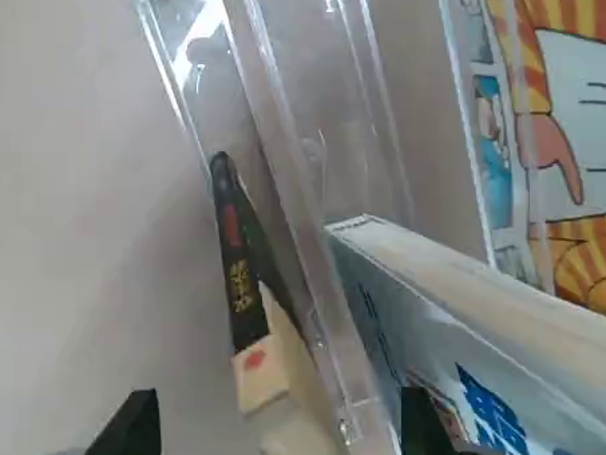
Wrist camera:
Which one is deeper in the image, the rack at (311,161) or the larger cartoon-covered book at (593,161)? the rack
